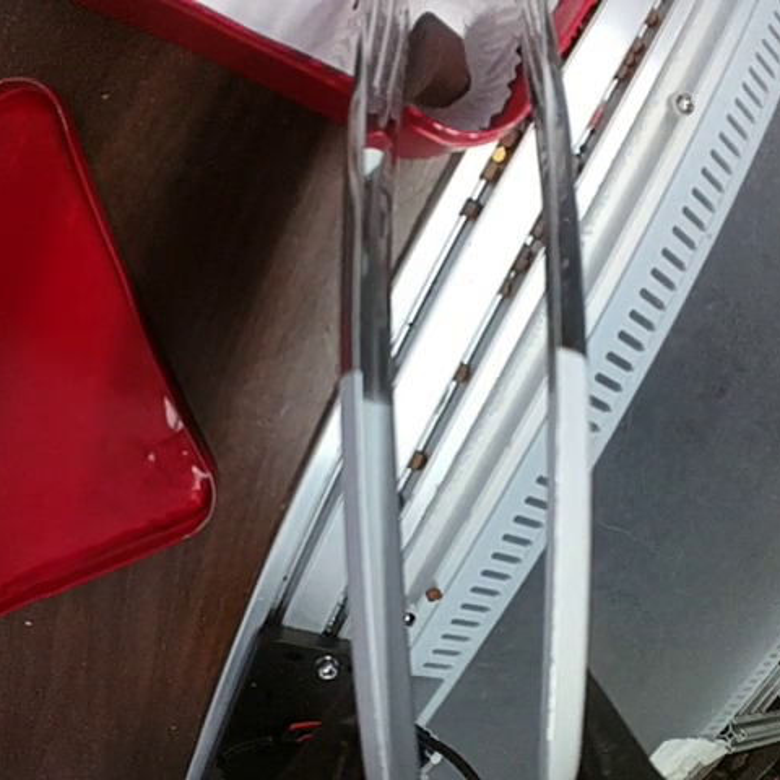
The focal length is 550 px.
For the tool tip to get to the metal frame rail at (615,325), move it 6.4 centimetres to the right, 2.2 centimetres up and 16.8 centimetres forward.
